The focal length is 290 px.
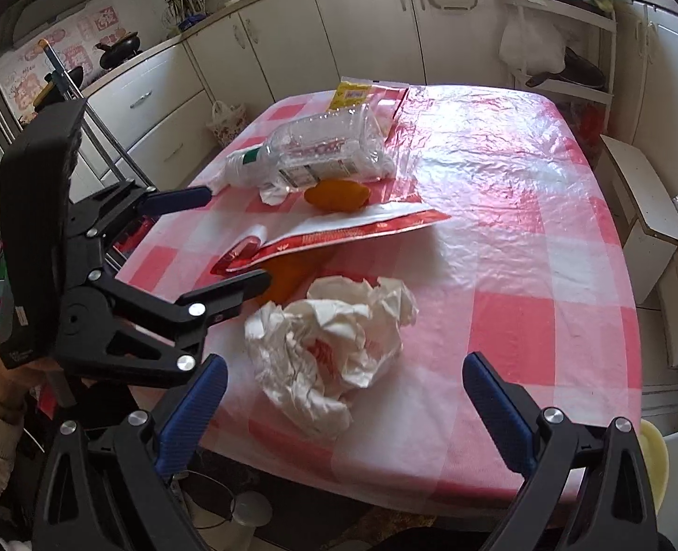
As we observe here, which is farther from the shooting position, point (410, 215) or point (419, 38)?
point (419, 38)

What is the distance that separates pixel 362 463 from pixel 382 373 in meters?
0.050

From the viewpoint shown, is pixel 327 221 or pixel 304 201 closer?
pixel 327 221

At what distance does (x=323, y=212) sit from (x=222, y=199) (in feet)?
0.464

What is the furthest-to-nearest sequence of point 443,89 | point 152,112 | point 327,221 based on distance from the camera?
point 152,112 > point 443,89 > point 327,221

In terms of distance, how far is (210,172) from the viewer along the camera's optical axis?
1.205 ft

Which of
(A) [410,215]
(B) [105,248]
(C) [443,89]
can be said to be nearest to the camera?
(B) [105,248]

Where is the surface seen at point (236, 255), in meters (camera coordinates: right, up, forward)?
(-0.071, 0.014, 0.192)

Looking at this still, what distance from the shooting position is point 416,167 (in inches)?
10.07

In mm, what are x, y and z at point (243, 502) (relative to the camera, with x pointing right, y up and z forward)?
(-201, -467, 433)

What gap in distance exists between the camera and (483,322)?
15.2cm

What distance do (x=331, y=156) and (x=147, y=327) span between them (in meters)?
0.187

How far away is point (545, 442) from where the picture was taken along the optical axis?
5.3 centimetres

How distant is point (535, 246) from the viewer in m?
0.171

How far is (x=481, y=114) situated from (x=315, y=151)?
0.238m

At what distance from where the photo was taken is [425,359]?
0.491ft

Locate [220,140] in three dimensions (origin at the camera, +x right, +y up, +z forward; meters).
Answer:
(-0.616, 0.697, 1.280)

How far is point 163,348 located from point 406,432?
120 mm

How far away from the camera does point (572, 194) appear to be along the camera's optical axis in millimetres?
187

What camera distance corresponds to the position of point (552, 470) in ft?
0.137

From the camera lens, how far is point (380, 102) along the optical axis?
12.53 inches

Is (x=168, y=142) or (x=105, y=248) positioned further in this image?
(x=168, y=142)

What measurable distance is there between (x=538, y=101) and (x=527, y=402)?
0.439 meters
